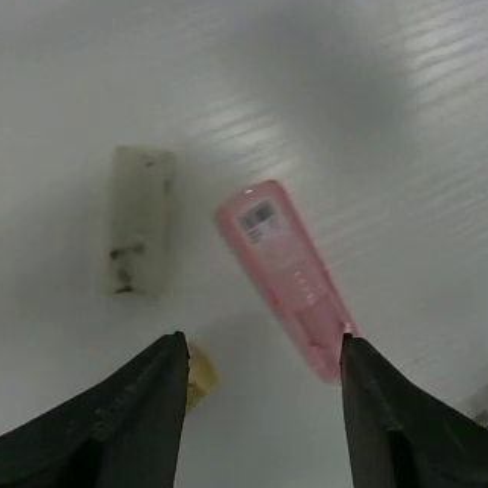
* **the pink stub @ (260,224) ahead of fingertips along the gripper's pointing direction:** 7.6 cm
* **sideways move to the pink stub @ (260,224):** 0.3 cm left
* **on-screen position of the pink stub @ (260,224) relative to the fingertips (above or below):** above
